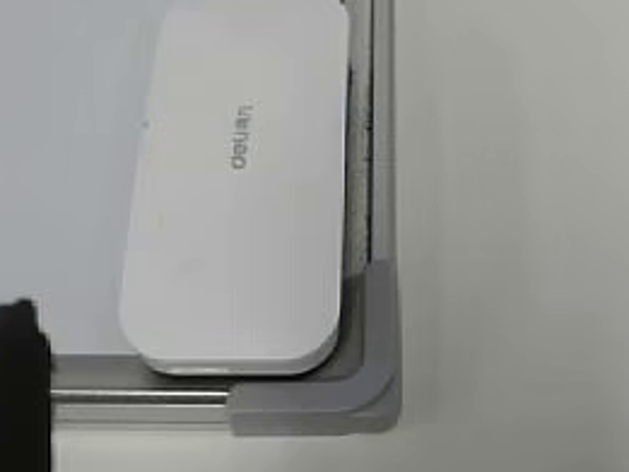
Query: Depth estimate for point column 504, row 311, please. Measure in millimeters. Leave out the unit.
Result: 360
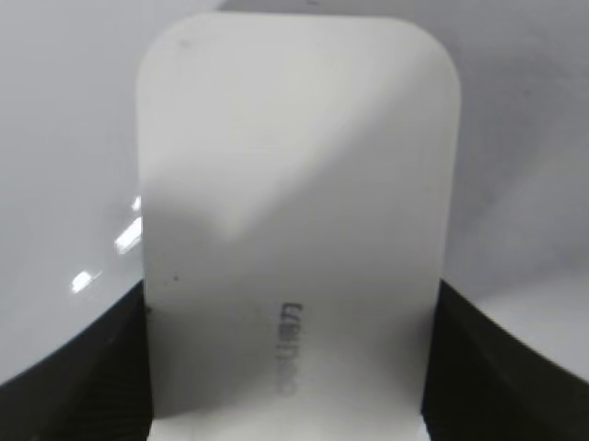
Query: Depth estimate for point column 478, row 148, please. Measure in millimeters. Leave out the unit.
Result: 129
